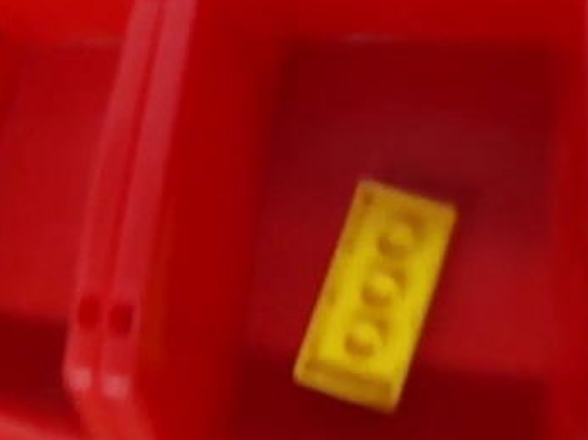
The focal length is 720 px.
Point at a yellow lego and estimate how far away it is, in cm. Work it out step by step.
Pixel: (377, 290)
Edge pixels: (341, 400), (408, 192)
Size in the image = sqrt((408 - 341)**2 + (400 - 192)**2) = 219 px
True size ~ 6.6 cm
Distance = focal length * true size / size in the image = 720 * 6.6 / 219 = 21.7 cm
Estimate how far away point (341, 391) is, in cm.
20.5
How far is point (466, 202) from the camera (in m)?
0.233
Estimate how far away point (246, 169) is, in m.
0.223
